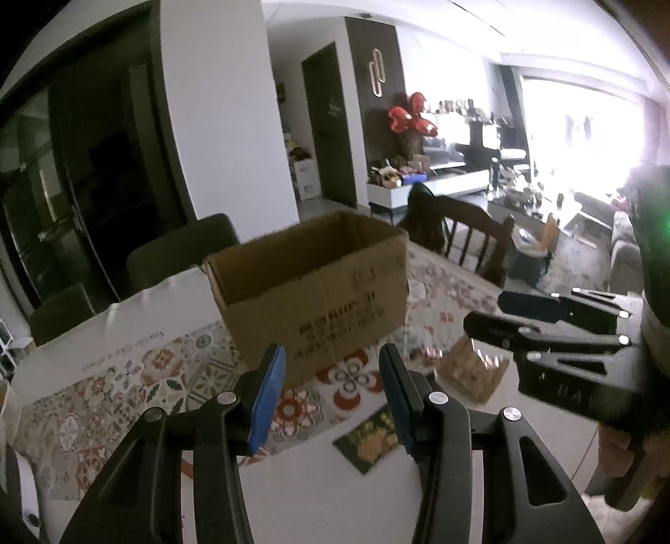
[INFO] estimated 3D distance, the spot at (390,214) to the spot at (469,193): 1.51 m
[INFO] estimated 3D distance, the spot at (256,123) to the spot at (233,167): 0.28 m
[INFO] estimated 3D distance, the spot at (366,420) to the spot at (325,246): 0.27 m
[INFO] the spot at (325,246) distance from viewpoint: 0.42 m
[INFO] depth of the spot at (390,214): 2.49 m
